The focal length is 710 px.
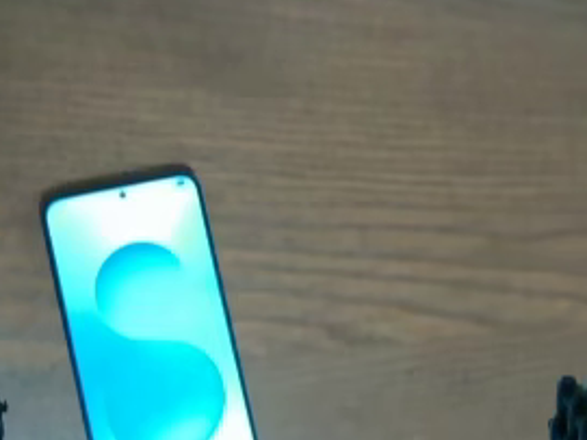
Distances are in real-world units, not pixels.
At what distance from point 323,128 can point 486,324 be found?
0.146 metres

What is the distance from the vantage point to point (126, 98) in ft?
1.119

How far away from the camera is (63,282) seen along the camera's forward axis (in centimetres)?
31.5

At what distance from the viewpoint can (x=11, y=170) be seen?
318 mm

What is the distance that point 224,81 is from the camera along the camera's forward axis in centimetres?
36.2

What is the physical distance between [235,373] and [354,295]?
79 mm

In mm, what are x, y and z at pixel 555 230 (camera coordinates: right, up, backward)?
(161, -6, -437)

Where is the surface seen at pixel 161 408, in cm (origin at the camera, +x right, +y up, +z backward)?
(-6.0, -8.5, -32.5)

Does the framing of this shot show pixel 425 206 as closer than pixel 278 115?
No

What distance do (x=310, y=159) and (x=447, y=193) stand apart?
0.087m

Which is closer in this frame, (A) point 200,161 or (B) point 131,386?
(B) point 131,386

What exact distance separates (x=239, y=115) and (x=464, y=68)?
0.149m

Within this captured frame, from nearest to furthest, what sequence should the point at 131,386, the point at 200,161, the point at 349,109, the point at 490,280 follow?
the point at 131,386 < the point at 200,161 < the point at 349,109 < the point at 490,280

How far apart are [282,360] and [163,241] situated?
0.087 m

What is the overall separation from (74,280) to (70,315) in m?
0.015

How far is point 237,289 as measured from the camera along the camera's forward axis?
0.354 m

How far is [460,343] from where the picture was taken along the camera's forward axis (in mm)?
402

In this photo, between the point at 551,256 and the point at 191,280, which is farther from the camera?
the point at 551,256

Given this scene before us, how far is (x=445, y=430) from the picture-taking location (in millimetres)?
393

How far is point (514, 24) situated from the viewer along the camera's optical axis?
442 mm

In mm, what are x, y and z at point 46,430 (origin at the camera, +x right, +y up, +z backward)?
(-109, -93, -314)

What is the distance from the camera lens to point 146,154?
343mm

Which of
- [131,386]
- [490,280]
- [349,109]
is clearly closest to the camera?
[131,386]
